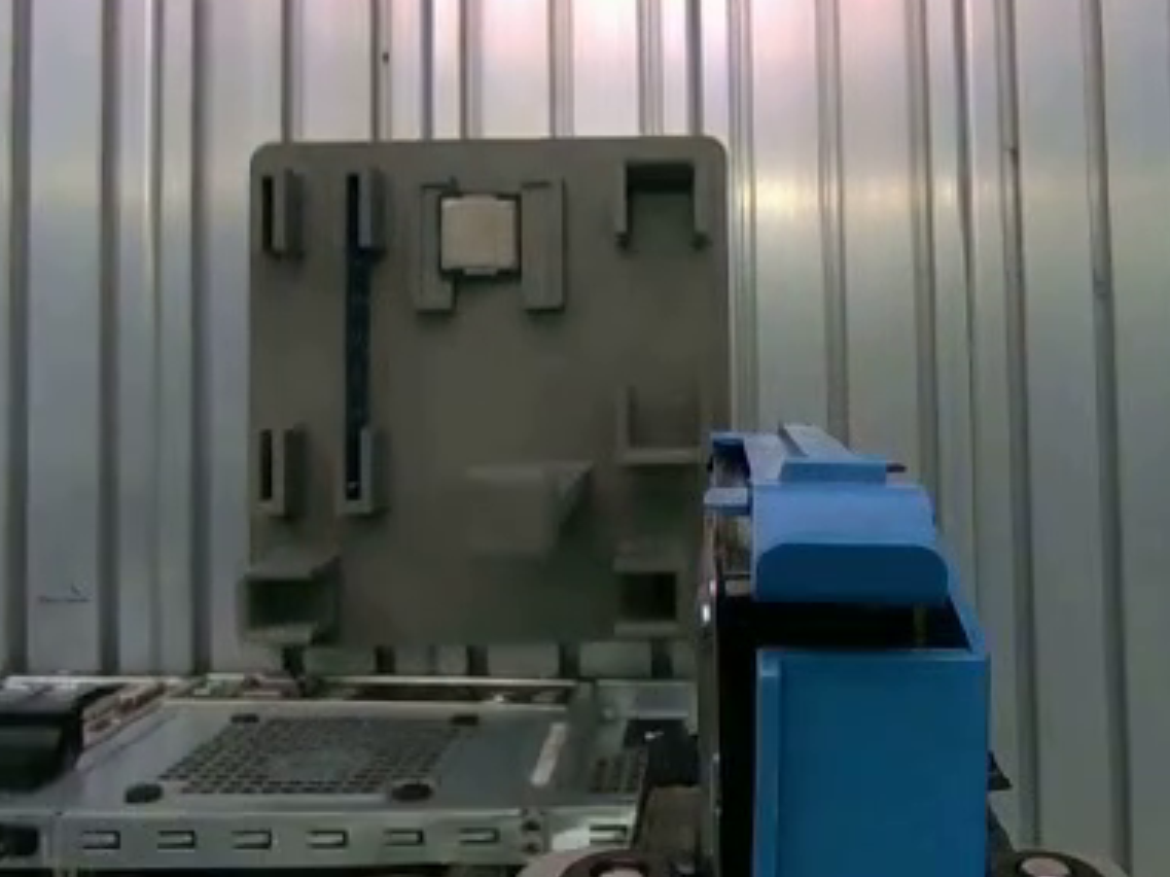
> How far is the grey tray at x=495, y=381 from where the picture was taken? Measure in mm.
Estimated at 531 mm.
> Let's figure out how wide the small square chip at x=483, y=233 is. Measure in mm.
roughly 33 mm
> depth from camera for the small square chip at x=483, y=233
Measure in mm.
526 mm.
